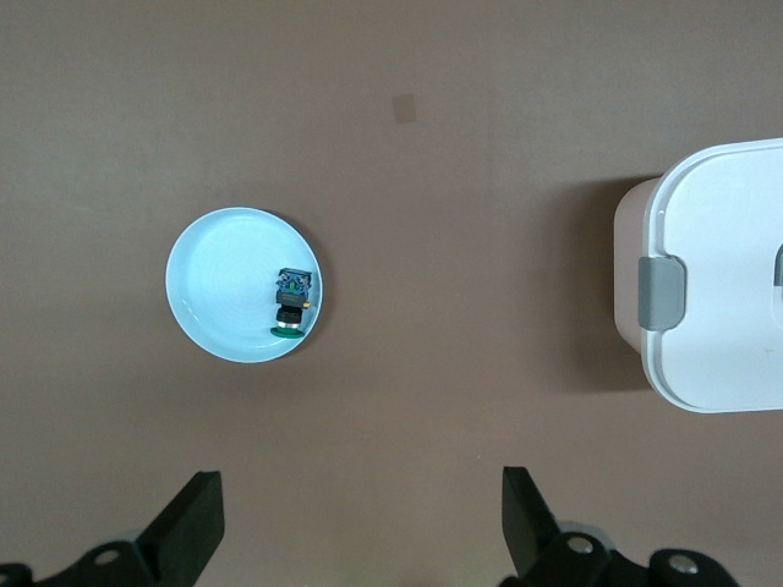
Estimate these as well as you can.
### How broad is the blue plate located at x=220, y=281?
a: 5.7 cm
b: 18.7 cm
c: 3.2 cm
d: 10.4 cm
b

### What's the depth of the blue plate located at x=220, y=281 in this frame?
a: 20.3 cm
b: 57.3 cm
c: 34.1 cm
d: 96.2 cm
b

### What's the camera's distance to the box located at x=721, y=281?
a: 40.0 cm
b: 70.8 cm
a

